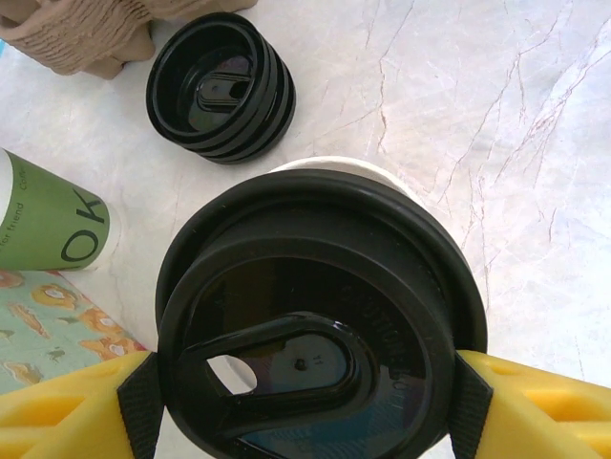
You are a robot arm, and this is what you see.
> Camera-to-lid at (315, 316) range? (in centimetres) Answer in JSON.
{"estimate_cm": 8.4}
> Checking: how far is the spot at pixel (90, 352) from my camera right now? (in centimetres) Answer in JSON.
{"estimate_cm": 23.8}
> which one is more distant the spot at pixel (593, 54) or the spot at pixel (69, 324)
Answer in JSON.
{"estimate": "spot at pixel (69, 324)"}
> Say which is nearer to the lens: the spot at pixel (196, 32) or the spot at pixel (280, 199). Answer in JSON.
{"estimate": "spot at pixel (280, 199)"}
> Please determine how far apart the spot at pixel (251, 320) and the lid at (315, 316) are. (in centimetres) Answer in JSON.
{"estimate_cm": 1.6}
